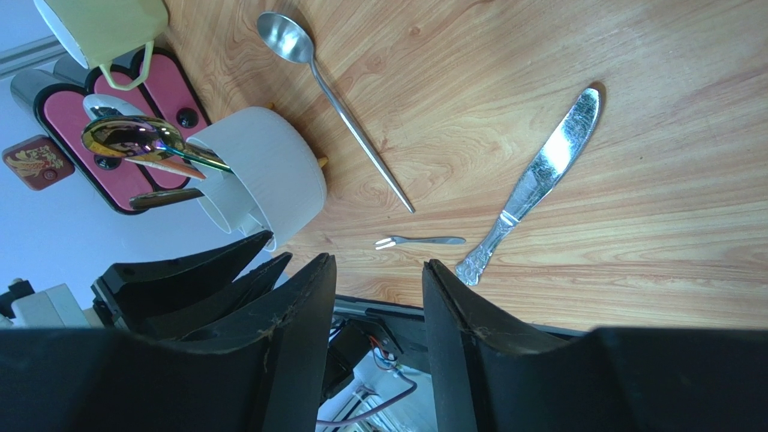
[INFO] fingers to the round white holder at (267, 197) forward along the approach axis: 0.168 m
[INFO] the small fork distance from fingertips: 0.282 m
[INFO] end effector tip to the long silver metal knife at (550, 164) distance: 0.141 m
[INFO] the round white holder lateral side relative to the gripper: left
